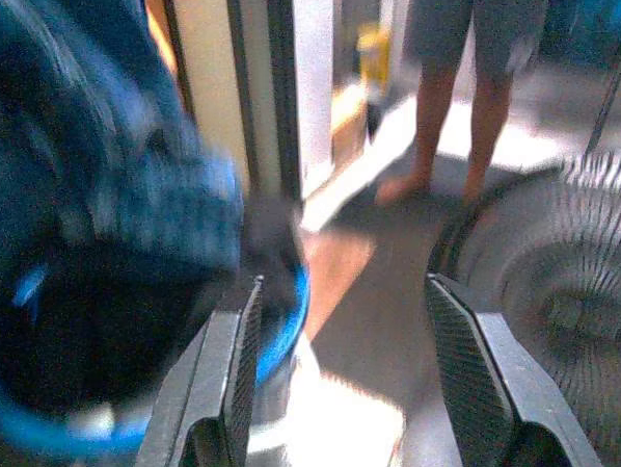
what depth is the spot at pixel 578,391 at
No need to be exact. around 18 inches
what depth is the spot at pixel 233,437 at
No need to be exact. around 3 inches
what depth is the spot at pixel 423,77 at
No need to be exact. around 46 inches
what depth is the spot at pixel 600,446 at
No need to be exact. around 18 inches
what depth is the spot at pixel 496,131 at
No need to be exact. around 46 inches
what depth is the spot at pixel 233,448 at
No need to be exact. around 3 inches
